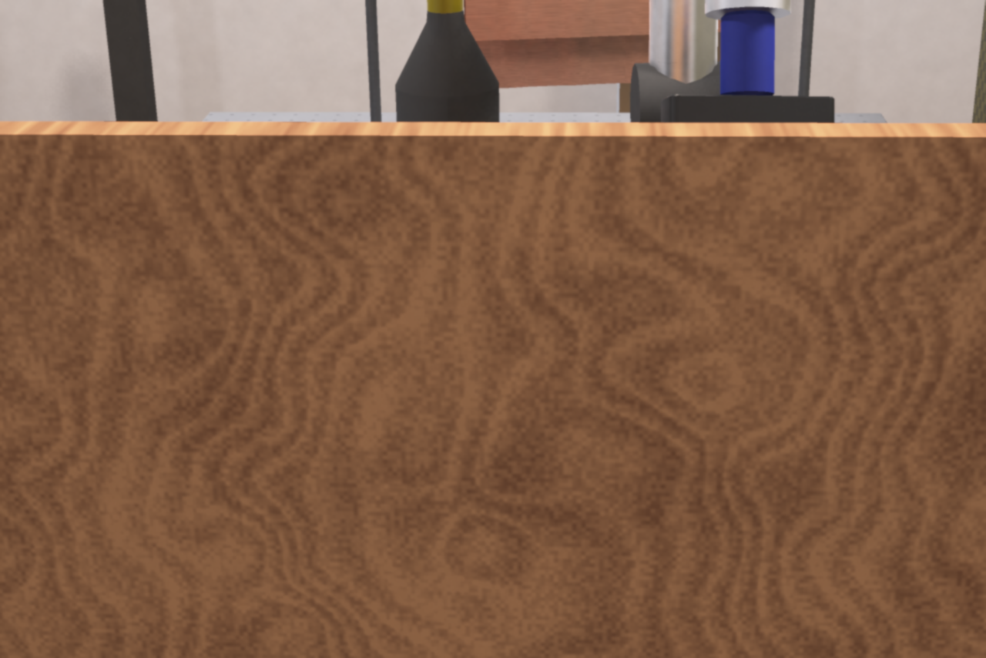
Operator: Which sits further from the lens, pixel x=950, y=96 or pixel x=582, y=83?
a: pixel x=582, y=83
b: pixel x=950, y=96
Robot: b: pixel x=950, y=96
Operator: How far away does pixel x=712, y=26 sit from the point where this was shot?
a: 83 cm
b: 143 cm
Robot: b: 143 cm
Operator: Please report the distance between the lens and pixel x=368, y=490.
a: 24 cm
b: 67 cm
c: 40 cm
Robot: b: 67 cm
Operator: Which is farther away in this picture, pixel x=502, y=72 or pixel x=599, y=89?
a: pixel x=502, y=72
b: pixel x=599, y=89
Robot: b: pixel x=599, y=89
Operator: In three-dimensional space, how far apart are pixel x=950, y=96 and pixel x=368, y=490?
a: 406 cm
b: 205 cm
c: 104 cm
d: 802 cm
Robot: a: 406 cm
Operator: What distance is pixel x=363, y=64 from the camera at?
a: 836 cm
b: 428 cm
c: 1633 cm
d: 219 cm
Robot: b: 428 cm
Operator: how far between pixel x=599, y=89 and pixel x=582, y=83
a: 179 cm
b: 262 cm
Robot: b: 262 cm
